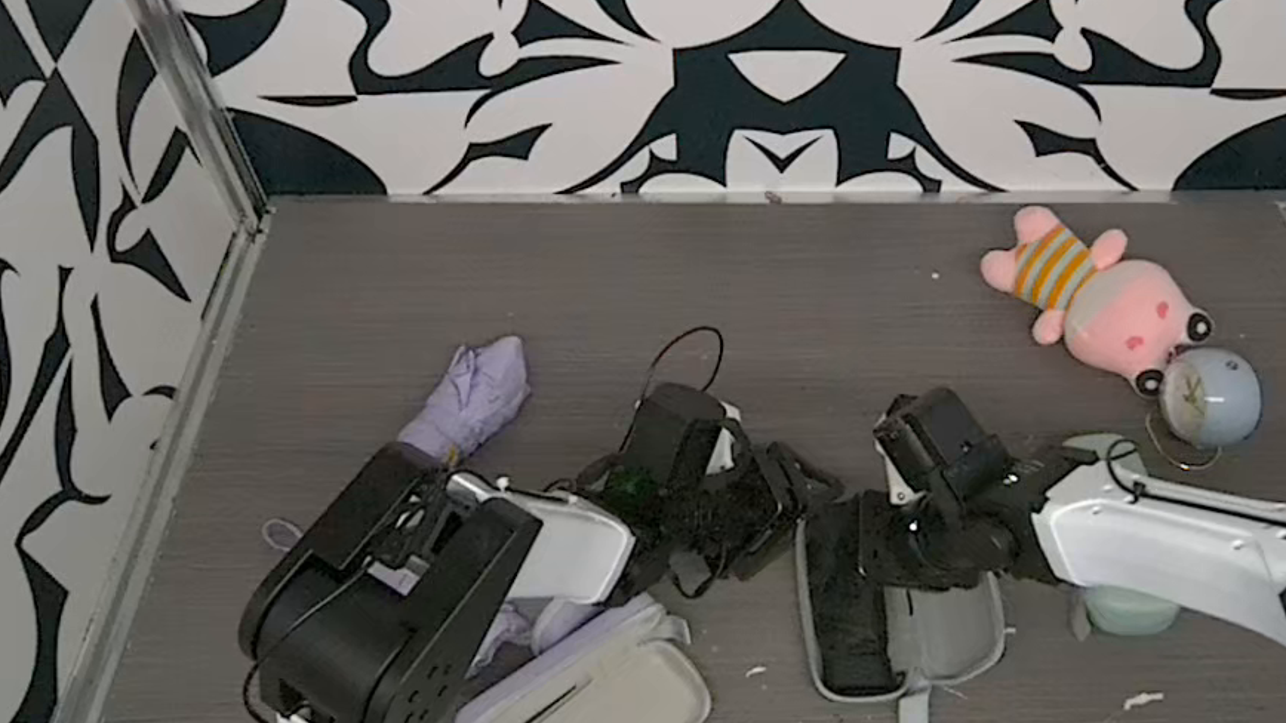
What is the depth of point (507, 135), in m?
1.20
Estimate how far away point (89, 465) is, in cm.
95.9
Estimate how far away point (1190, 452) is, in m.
1.01
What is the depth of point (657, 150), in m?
1.22
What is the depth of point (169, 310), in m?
1.15
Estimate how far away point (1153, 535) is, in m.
0.59
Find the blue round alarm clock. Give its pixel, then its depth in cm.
(1209, 399), 97.4 cm
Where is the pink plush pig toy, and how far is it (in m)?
(1129, 319), 1.048 m
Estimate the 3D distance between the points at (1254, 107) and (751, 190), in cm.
53.8
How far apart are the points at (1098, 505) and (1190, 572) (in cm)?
7.0
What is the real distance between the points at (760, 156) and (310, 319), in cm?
50.5
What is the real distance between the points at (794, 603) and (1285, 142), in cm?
74.9
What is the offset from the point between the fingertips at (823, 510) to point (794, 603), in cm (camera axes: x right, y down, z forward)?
-2.6, 7.0, -3.7
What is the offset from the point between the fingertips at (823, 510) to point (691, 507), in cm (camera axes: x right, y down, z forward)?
-10.7, -2.3, -12.1
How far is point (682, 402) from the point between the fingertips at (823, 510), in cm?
21.4
